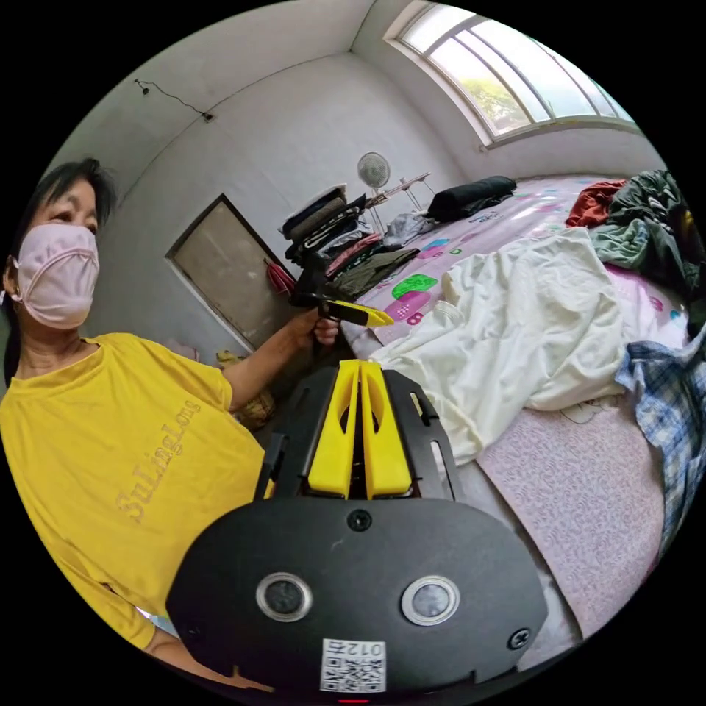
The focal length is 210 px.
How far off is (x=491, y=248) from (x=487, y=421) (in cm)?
52.6

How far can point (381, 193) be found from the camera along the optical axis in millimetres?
1079

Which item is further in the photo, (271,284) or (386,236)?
(271,284)

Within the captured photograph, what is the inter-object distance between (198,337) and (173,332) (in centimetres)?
33.0

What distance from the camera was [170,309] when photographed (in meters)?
1.682

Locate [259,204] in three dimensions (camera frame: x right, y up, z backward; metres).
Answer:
(-0.879, 1.445, -1.486)

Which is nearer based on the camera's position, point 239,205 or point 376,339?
point 376,339

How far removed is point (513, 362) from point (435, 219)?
4.106 ft

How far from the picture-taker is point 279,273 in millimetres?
1783

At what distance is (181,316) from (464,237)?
254.6 cm

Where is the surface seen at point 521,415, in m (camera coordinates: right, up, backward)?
(0.173, -0.058, -0.167)

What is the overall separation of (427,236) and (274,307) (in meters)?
1.638

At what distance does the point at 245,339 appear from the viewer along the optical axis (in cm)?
211.3

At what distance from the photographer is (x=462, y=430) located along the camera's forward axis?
7.08 inches

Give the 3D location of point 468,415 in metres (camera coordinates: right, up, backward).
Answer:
(0.119, -0.059, -0.193)

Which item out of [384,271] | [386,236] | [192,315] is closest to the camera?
[384,271]

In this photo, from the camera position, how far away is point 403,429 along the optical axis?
0.077 meters

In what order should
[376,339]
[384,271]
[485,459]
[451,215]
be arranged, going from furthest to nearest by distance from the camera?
[451,215], [384,271], [376,339], [485,459]

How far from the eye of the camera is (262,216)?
5.103ft

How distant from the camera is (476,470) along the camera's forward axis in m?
0.160

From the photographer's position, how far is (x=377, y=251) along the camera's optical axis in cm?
99.8

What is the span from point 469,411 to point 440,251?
68.2 centimetres

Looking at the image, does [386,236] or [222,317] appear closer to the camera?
[386,236]
